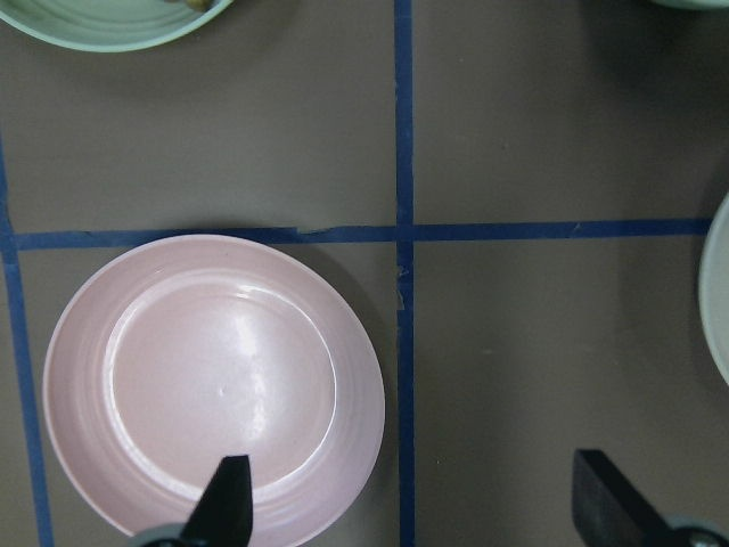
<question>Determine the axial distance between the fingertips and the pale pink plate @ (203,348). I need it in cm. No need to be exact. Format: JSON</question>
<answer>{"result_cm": 13}</answer>
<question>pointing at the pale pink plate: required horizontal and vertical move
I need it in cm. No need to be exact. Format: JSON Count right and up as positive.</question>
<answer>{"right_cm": -10, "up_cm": 0}</answer>
